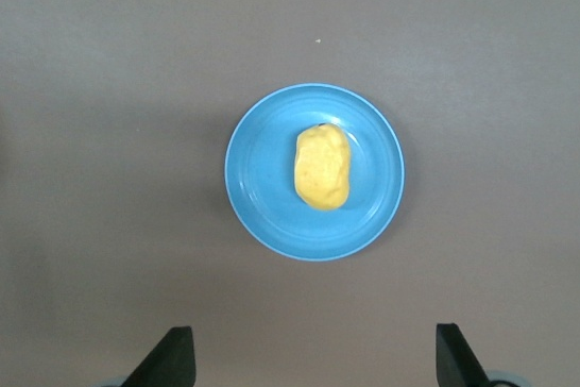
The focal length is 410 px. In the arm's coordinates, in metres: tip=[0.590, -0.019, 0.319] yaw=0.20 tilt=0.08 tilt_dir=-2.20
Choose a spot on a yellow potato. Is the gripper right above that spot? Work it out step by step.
Yellow potato: pixel (324, 154)
Going straight down, the gripper lands at: (344, 195)
Error right in the image ≈ -0.020 m
Error up in the image ≈ 0.044 m
Image right, in the arm's axes = (cos(yaw), sin(yaw)) = (cos(0.20), sin(0.20)) = (0.980, 0.199)
Image up, in the arm's axes = (-sin(yaw), cos(yaw)) = (-0.199, 0.980)
Move = error right × image right + error up × image up = -0.020 × (0.980, 0.199) + 0.044 × (-0.199, 0.980) = (-0.028, 0.039) m
Target = tip + move = (0.590, -0.019) + (-0.028, 0.039) = (0.562, 0.020) m
Distance to move = √((-0.028)² + 0.039²) = 0.048 m
Lined up (within 0.02 m)? 0.048 ≥ 0.02, so no
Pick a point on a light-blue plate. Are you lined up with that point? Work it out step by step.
Light-blue plate: pixel (303, 233)
Going straight down, the gripper lands at: (344, 195)
Error right in the image ≈ -0.050 m
Error up in the image ≈ -0.051 m
Image right, in the arm's axes = (cos(yaw), sin(yaw)) = (cos(0.20), sin(0.20)) = (0.980, 0.199)
Image up, in the arm's axes = (-sin(yaw), cos(yaw)) = (-0.199, 0.980)
Move = error right × image right + error up × image up = -0.050 × (0.980, 0.199) + (-0.051) × (-0.199, 0.980) = (-0.039, -0.060) m
Target = tip + move = (0.590, -0.019) + (-0.039, -0.060) = (0.551, -0.079) m
Distance to move = √((-0.039)² + (-0.060)²) = 0.072 m
Lined up (within 0.02 m)? 0.072 ≥ 0.02, so no
